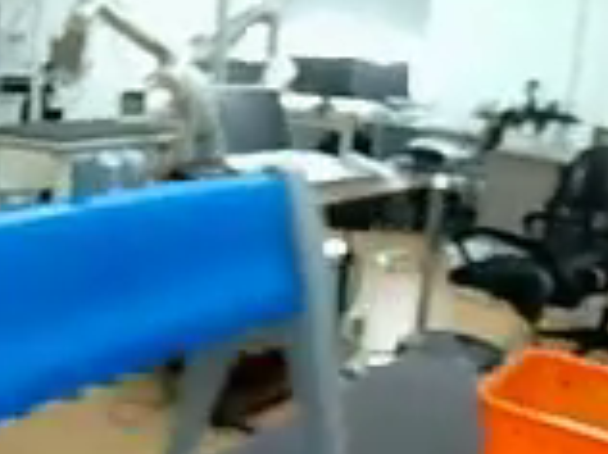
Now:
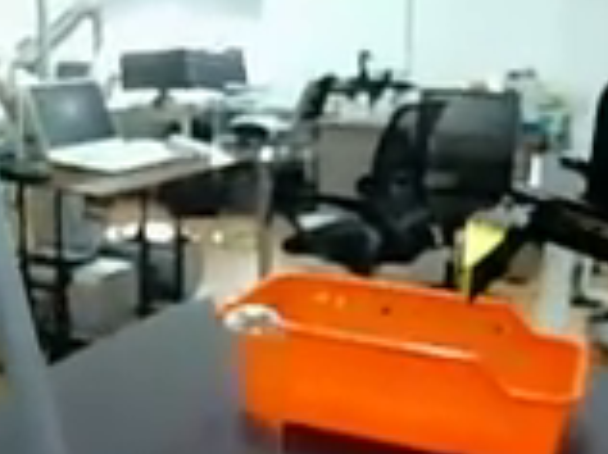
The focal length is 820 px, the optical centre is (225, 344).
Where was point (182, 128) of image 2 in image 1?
[344, 139]
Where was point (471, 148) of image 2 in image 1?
out of view
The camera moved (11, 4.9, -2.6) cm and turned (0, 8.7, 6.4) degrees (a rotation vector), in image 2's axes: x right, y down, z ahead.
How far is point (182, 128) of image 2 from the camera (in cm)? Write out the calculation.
In image 1: (344, 139)
Lens distortion: too large to triangulate
Depth by eye ≈ 548.4 cm
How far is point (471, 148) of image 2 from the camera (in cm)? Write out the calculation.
In image 1: out of view, so can't triangulate
Depth by eye ≈ 328.9 cm
